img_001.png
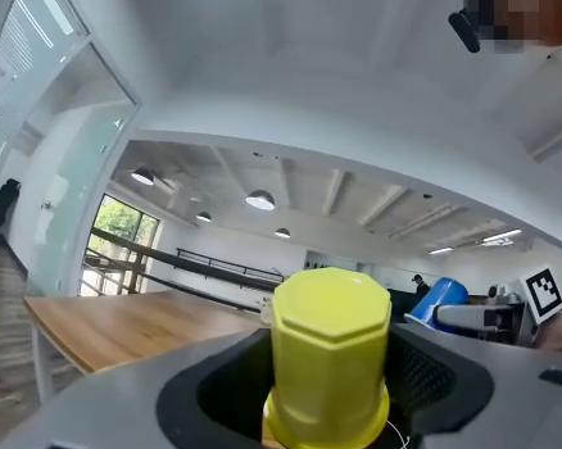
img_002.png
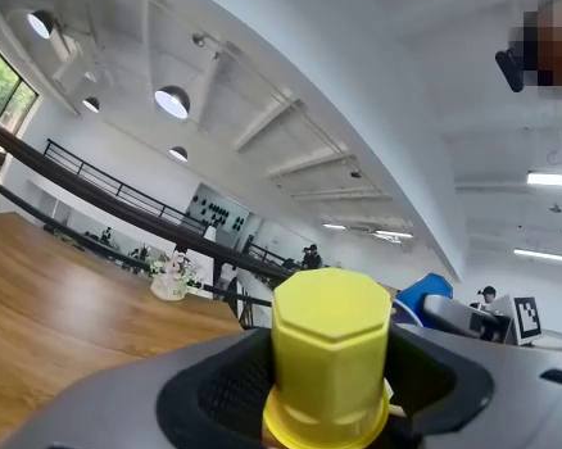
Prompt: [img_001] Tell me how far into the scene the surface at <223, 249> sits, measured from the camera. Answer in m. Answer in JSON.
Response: {"result_m": 7.60}

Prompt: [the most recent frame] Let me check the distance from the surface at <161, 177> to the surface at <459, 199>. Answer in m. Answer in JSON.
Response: {"result_m": 7.90}

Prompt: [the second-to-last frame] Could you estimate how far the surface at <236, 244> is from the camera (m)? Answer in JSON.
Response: {"result_m": 7.60}

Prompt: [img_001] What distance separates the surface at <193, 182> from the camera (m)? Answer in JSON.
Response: {"result_m": 6.31}

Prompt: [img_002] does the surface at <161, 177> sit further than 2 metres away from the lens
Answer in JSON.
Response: {"result": true}

